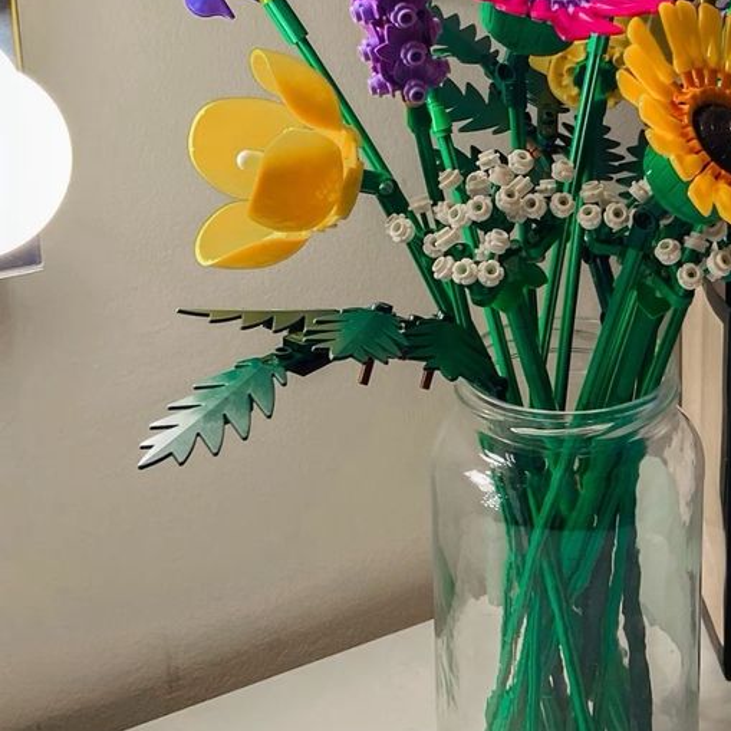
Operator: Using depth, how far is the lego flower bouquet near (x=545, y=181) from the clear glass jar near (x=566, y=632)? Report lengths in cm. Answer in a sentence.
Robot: The distance from the lego flower bouquet near (x=545, y=181) to the clear glass jar near (x=566, y=632) is 15.0cm.
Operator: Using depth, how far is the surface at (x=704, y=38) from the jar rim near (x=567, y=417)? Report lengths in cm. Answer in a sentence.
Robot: The distance from the surface at (x=704, y=38) to the jar rim near (x=567, y=417) is 13.3cm.
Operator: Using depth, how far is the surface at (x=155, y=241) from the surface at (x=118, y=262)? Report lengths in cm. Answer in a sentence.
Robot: The distance from the surface at (x=155, y=241) to the surface at (x=118, y=262) is 1.5cm.
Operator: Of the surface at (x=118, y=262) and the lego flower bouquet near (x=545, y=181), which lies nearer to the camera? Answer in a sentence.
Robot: Measured from the camera, the closer of the surface at (x=118, y=262) and the lego flower bouquet near (x=545, y=181) is the lego flower bouquet near (x=545, y=181).
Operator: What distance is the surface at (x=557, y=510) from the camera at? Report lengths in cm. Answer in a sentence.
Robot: In camera coordinates, the surface at (x=557, y=510) has a depth of 65.1cm.
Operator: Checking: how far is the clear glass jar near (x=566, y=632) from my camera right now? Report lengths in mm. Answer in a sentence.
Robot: Measured from the camera, the clear glass jar near (x=566, y=632) is 656mm away.
